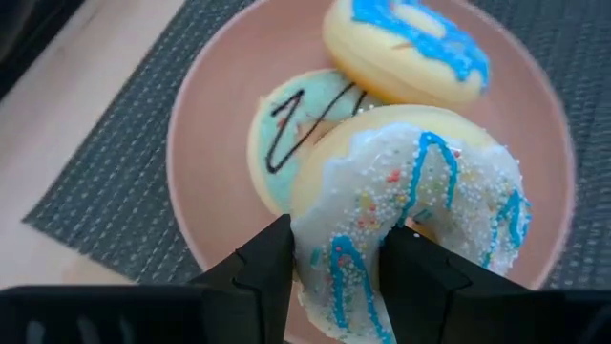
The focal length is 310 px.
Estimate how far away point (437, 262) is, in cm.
6.9
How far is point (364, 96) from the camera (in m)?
0.16
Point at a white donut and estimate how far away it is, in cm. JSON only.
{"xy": [389, 171], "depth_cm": 7.8}
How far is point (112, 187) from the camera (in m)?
0.15
